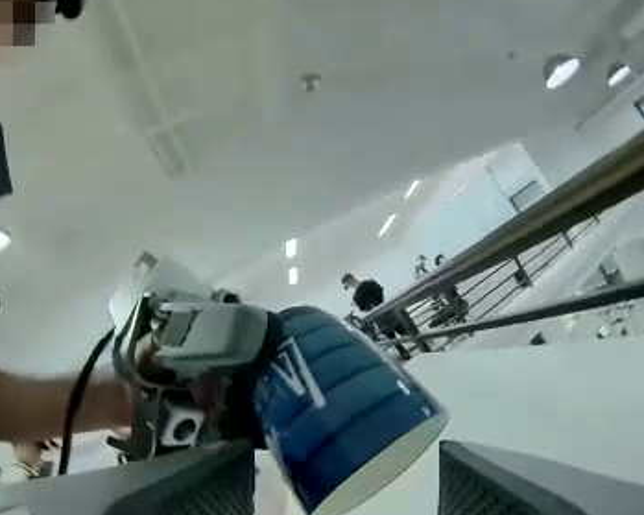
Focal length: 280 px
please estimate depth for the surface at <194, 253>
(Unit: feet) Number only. 9.9
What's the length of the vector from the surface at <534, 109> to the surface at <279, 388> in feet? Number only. 18.3
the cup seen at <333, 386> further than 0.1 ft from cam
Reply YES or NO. YES
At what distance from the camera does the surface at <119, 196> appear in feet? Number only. 8.4
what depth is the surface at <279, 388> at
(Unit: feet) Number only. 0.4
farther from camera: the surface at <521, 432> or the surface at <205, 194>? surface at <205, 194>
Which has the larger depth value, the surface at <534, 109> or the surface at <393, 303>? surface at <534, 109>
